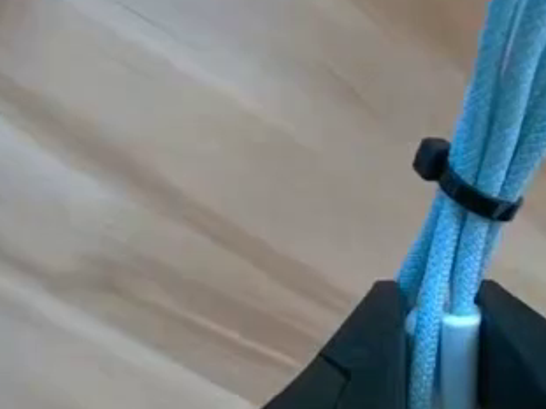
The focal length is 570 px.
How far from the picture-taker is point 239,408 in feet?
0.69

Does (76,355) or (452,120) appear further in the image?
(76,355)

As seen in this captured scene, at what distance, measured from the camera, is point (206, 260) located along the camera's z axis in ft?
0.66

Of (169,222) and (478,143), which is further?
(169,222)

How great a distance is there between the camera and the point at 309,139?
7.18 inches

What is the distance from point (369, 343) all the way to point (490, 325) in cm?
1.9

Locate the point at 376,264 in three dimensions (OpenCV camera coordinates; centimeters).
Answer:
(3.5, 2.0, 18.6)

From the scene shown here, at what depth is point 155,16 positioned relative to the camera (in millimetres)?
185

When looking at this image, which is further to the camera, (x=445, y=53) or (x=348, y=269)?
(x=348, y=269)

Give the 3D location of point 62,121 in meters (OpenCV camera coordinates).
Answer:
(-0.066, -0.026, 0.200)

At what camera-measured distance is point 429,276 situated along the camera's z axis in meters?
0.09

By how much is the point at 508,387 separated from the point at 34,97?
0.578 feet

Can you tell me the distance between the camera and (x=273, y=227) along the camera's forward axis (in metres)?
0.19

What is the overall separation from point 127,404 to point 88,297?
0.04m

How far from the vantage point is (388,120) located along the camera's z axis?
17.5 centimetres

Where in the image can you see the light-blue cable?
[522,99]

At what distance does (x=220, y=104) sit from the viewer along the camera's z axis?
0.611 ft
